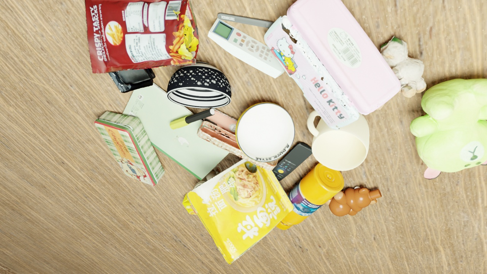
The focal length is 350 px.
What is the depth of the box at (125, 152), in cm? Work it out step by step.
Edges: (108, 111), (154, 185)
True size across the line of sight ≈ 21.9 cm
Apparent size = √((154 - 108)² + (185 - 111)²) = 87 px
Depth = focal length · true size / apparent size = 350 · 21.9 / 87 = 88.1 cm
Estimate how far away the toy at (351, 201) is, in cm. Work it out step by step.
Edges: (332, 213), (377, 188)
True size across the line of sight ≈ 12.0 cm
Apparent size = √((377 - 332)² + (213 - 188)²) = 51 px
Depth = focal length · true size / apparent size = 350 · 12.0 / 51 = 82.4 cm
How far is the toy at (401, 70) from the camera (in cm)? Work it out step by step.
Edges: (392, 37), (421, 92)
True size across the line of sight ≈ 9.9 cm
Apparent size = √((421 - 392)² + (92 - 37)²) = 62 px
Depth = focal length · true size / apparent size = 350 · 9.9 / 62 = 55.9 cm
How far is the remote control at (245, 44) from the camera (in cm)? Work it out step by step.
Edges: (210, 29), (284, 71)
True size across the line of sight ≈ 14.8 cm
Apparent size = √((284 - 210)² + (71 - 29)²) = 85 px
Depth = focal length · true size / apparent size = 350 · 14.8 / 85 = 60.9 cm
